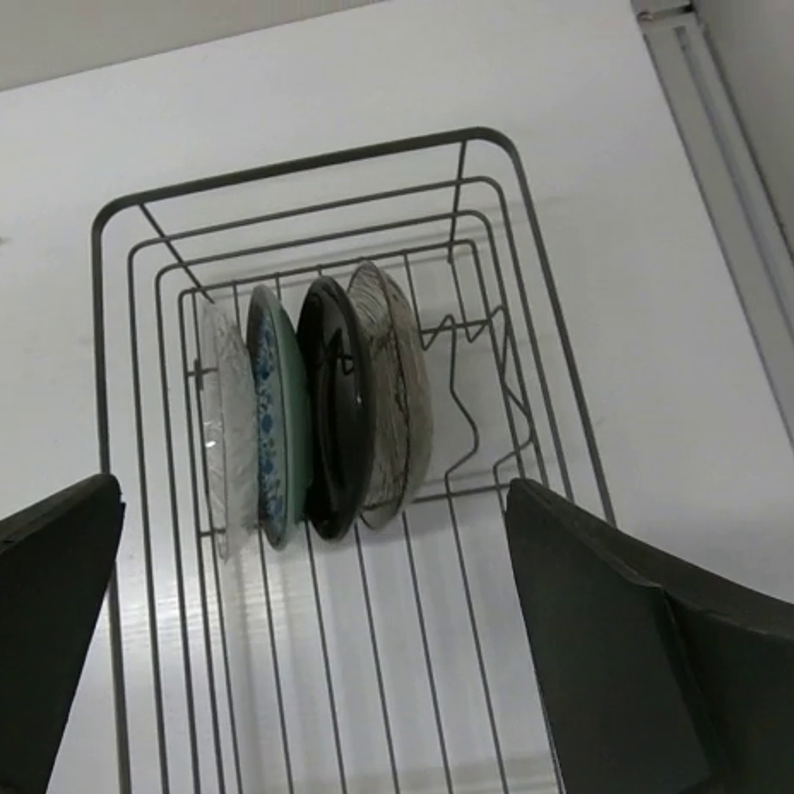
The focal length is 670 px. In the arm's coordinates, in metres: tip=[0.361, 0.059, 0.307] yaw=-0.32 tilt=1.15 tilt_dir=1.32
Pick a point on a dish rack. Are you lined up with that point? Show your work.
Dish rack: pixel (312, 680)
Spot straight below the gripper: (396, 560)
Gap right in the image ≈ -0.053 m
Gap up in the image ≈ -0.073 m
Image right, in the arm's axes = (cos(yaw), sin(yaw)) = (cos(-0.32), sin(-0.32)) = (0.949, -0.315)
Image up, in the arm's axes = (-sin(yaw), cos(yaw)) = (0.315, 0.949)
Move = gap right × image right + gap up × image up = -0.053 × (0.949, -0.315) + (-0.073) × (0.315, 0.949) = (-0.073, -0.053) m
Target = tip + move = (0.361, 0.059) + (-0.073, -0.053) = (0.288, 0.006) m
Length of the move = √((-0.073)² + (-0.053)²) = 0.090 m
Lined up (within 0.02 m)? 0.090 ≥ 0.02, so no
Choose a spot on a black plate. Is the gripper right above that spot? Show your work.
Black plate: pixel (331, 337)
Spot straight below the gripper: (396, 560)
Gap right in the image ≈ -0.024 m
Gap up in the image ≈ 0.107 m
Image right, in the arm's axes = (cos(yaw), sin(yaw)) = (cos(-0.32), sin(-0.32)) = (0.949, -0.315)
Image up, in the arm's axes = (-sin(yaw), cos(yaw)) = (0.315, 0.949)
Move = gap right × image right + gap up × image up = -0.024 × (0.949, -0.315) + 0.107 × (0.315, 0.949) = (0.011, 0.109) m
Target = tip + move = (0.361, 0.059) + (0.011, 0.109) = (0.372, 0.168) m
Length of the move = √(0.011² + 0.109²) = 0.110 m
Lined up (within 0.02 m)? 0.110 ≥ 0.02, so no
